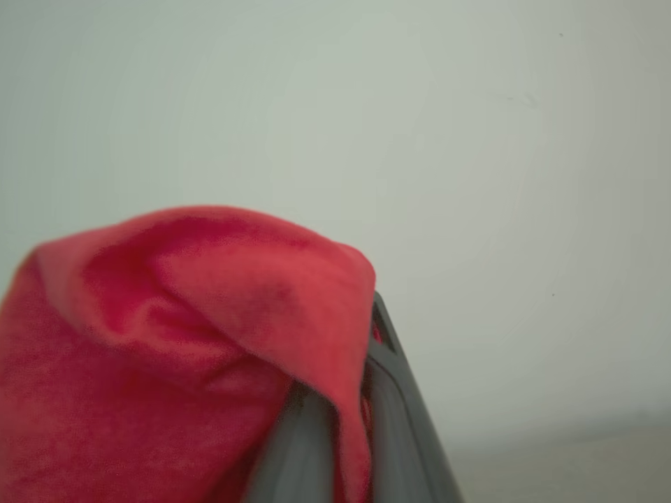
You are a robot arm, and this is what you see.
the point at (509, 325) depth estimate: 51.8 cm.
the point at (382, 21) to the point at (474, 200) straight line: 25.2 cm.
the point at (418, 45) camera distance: 43.0 cm.
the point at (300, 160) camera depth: 42.7 cm.
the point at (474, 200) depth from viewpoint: 47.6 cm.
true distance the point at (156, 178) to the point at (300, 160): 16.3 cm.
